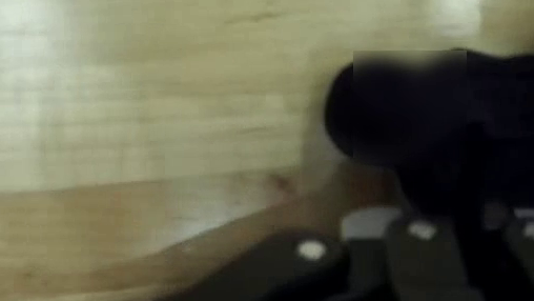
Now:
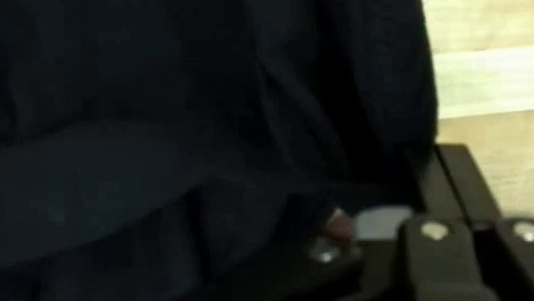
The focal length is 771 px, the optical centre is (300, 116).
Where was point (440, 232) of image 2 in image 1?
on the gripper
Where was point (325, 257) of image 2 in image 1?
on the gripper
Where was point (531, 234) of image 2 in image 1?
on the gripper
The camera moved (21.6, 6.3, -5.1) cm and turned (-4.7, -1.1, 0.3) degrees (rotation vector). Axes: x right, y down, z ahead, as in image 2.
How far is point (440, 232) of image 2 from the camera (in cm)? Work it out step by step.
Same point in image 1: it moves with the camera, so can't triangulate
Depth ≈ 12.7 cm
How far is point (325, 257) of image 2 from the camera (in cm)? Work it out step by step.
Same point in image 1: it moves with the camera, so can't triangulate
Depth ≈ 11.7 cm
